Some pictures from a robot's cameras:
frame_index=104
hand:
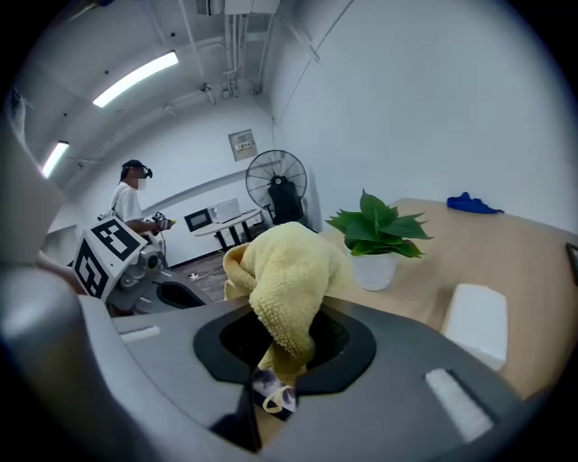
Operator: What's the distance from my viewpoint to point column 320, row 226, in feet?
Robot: 6.9
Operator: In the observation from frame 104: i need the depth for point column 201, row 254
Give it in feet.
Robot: 8.3
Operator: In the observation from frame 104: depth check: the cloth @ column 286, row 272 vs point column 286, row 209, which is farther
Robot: point column 286, row 209
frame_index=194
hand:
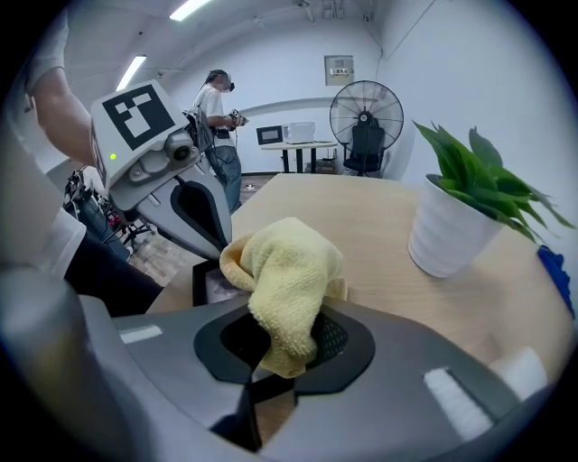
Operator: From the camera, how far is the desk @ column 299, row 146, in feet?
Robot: 4.3
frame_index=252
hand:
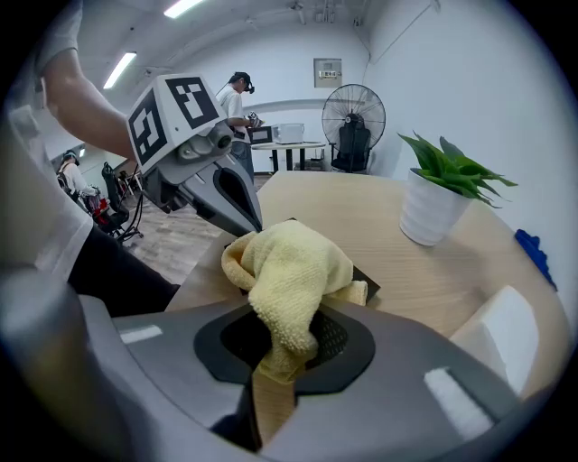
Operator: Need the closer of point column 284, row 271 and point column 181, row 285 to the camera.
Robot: point column 284, row 271
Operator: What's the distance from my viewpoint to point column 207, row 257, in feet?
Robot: 0.6
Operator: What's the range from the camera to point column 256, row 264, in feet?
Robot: 0.3
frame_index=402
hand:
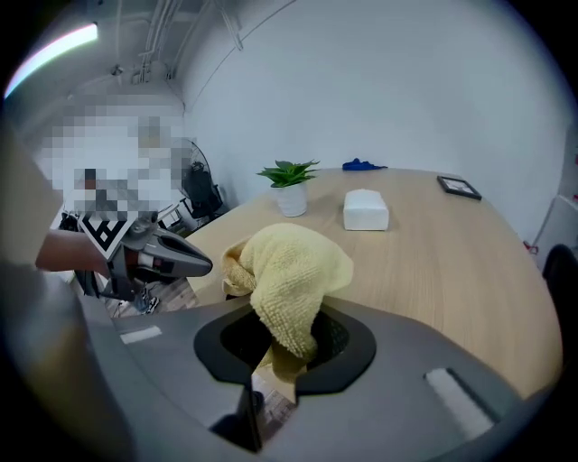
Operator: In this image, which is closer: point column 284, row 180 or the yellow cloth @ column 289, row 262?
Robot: yellow cloth @ column 289, row 262
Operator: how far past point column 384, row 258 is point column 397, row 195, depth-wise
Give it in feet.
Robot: 0.6
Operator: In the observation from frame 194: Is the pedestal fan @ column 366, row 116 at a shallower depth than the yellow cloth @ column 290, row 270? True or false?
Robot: false
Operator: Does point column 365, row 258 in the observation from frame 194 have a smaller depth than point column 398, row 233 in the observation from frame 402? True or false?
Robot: true
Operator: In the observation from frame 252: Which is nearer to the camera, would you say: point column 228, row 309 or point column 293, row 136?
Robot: point column 228, row 309
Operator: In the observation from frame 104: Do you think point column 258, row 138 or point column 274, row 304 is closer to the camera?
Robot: point column 274, row 304
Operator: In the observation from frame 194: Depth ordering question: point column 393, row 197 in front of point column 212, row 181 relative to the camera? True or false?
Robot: false
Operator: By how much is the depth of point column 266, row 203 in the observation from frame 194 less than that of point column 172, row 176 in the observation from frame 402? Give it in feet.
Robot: 4.6
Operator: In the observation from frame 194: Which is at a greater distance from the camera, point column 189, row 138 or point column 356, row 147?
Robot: point column 356, row 147
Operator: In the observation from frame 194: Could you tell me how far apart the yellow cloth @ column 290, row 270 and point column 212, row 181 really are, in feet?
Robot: 0.5
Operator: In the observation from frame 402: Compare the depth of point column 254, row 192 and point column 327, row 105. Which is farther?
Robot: point column 254, row 192
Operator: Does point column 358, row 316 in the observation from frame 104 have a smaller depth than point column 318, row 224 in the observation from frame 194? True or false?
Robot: true
